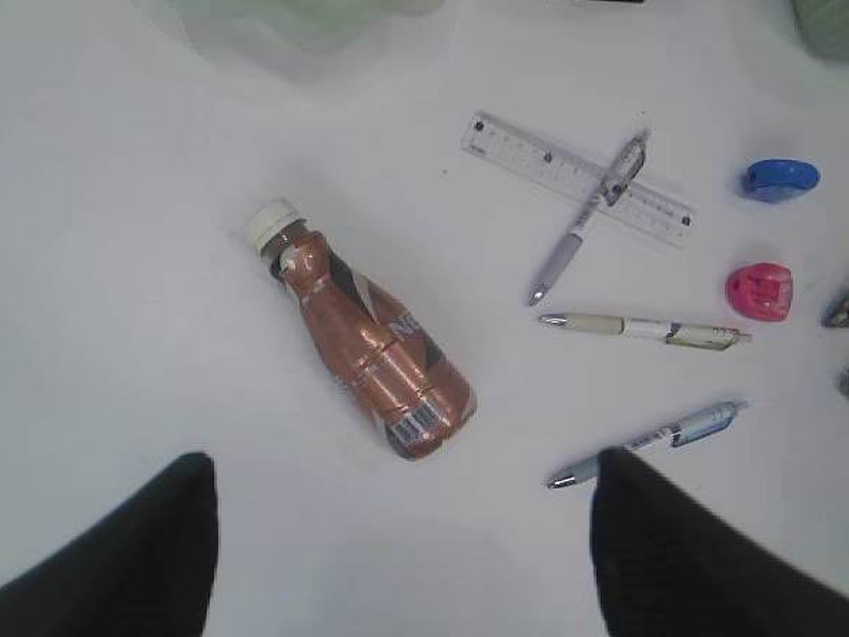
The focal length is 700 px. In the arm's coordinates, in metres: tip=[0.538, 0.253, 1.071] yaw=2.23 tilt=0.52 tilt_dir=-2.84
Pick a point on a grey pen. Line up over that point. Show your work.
Grey pen: pixel (618, 176)
Going straight down, the gripper lands at: (298, 429)
Gap right in the image ≈ 0.207 m
Gap up in the image ≈ 0.166 m
Image right, in the arm's axes = (cos(yaw), sin(yaw)) = (cos(2.23), sin(2.23)) = (-0.612, 0.790)
Image up, in the arm's axes = (-sin(yaw), cos(yaw)) = (-0.790, -0.612)
Move = gap right × image right + gap up × image up = 0.207 × (-0.612, 0.790) + 0.166 × (-0.790, -0.612) = (-0.258, 0.062) m
Goal = tip + move = (0.538, 0.253) + (-0.258, 0.062) = (0.280, 0.315) m
Distance to move = √((-0.258)² + 0.062²) = 0.265 m
Already lined up (within 0.02 m)? 0.265 ≥ 0.02, so no
